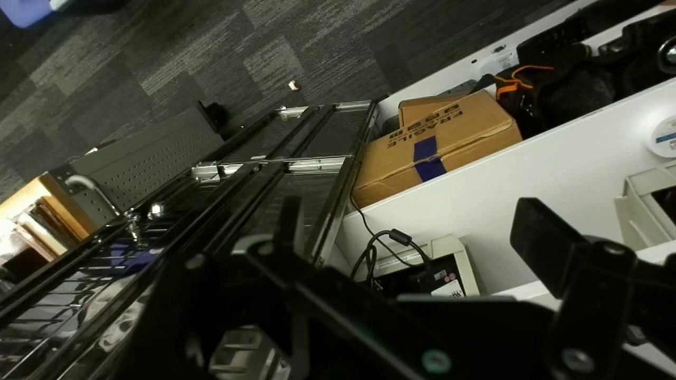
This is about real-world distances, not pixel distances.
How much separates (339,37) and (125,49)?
1027 mm

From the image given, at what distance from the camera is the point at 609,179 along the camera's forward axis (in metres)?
0.60

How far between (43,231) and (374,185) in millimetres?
796

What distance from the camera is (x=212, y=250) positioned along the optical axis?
1.871ft

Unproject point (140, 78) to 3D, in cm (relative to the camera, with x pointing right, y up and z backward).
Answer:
(-96.1, 54.5, -187.5)

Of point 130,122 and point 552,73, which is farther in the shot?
point 130,122

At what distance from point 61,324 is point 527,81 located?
884 millimetres

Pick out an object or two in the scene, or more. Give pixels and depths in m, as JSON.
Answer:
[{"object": "metal door", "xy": [248, 211], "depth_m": 0.700}]

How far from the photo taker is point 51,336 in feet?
1.57

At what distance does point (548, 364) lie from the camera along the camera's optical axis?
0.230 ft

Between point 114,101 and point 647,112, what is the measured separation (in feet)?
7.00

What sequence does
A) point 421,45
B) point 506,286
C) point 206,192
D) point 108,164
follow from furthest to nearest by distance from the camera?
point 421,45 > point 108,164 > point 206,192 > point 506,286

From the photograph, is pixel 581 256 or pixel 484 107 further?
pixel 484 107

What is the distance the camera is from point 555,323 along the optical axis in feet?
0.25

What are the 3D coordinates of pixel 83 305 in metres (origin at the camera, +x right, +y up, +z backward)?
(-0.342, -0.153, -0.519)

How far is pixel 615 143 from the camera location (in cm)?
57.5

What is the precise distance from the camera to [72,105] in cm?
201.2

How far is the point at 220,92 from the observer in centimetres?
182.4
